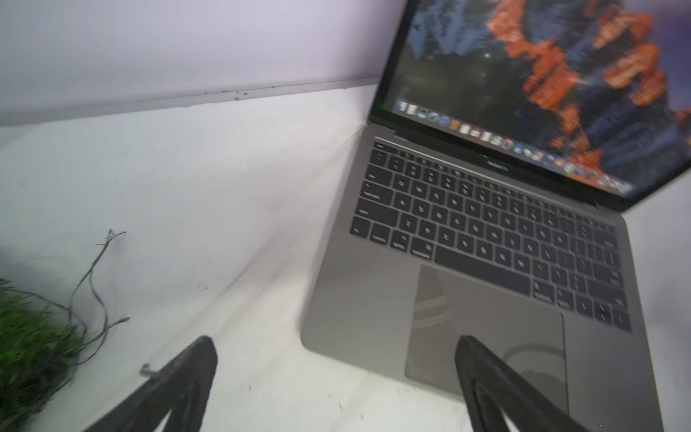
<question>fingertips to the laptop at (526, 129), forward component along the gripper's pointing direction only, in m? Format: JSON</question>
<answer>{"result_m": 0.18}</answer>
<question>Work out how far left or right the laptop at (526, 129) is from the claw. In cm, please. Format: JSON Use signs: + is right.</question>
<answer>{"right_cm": 18}</answer>
